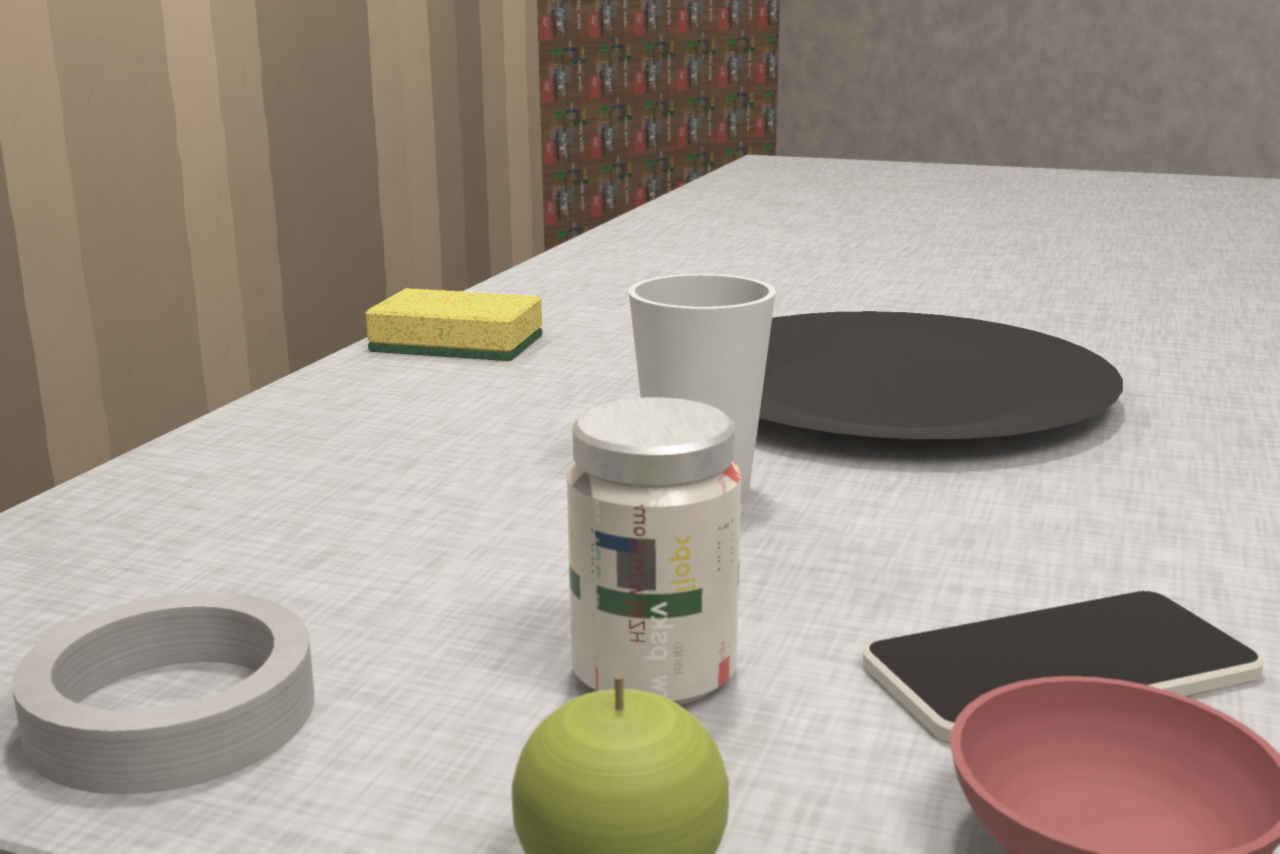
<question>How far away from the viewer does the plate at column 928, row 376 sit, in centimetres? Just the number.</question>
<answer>86.6</answer>
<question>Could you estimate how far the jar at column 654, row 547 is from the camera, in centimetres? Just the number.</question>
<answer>46.9</answer>
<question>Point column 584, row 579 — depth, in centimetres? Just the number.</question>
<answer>48.7</answer>
